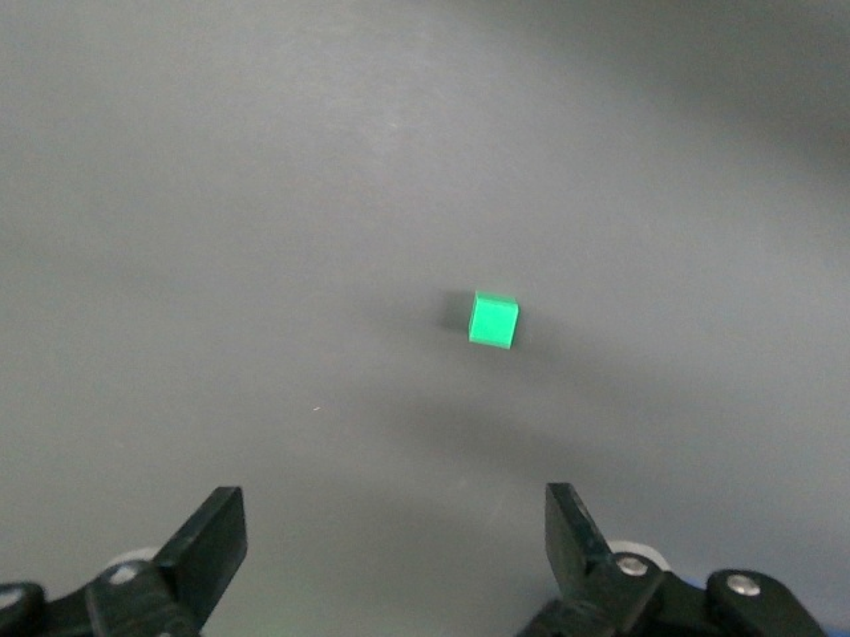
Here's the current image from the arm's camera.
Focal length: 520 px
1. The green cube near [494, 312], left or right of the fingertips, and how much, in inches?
Something like 2.6 inches to the right.
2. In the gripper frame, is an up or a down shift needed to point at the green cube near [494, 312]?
Move the gripper up.
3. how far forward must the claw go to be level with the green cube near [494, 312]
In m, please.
The green cube near [494, 312]: 0.287 metres.
